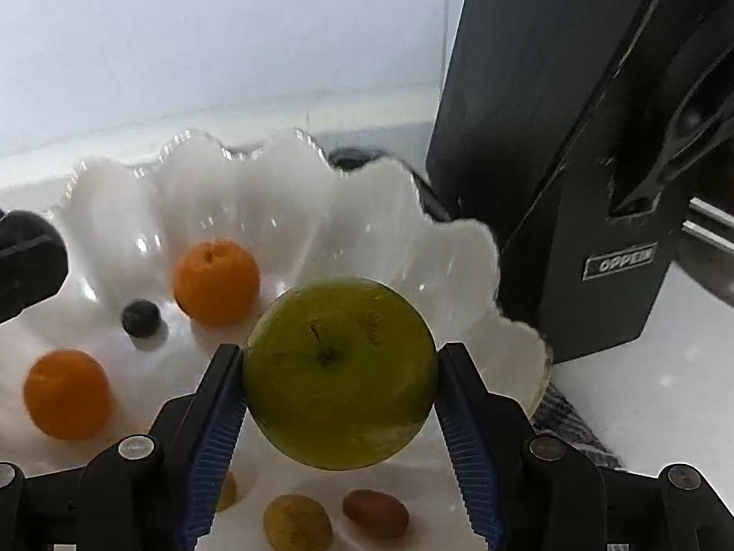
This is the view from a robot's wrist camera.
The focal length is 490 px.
required jaw opening for the green-yellow fruit at <340, 358>	1.7 inches.
depth reading for the green-yellow fruit at <340, 358>	4.0 inches.
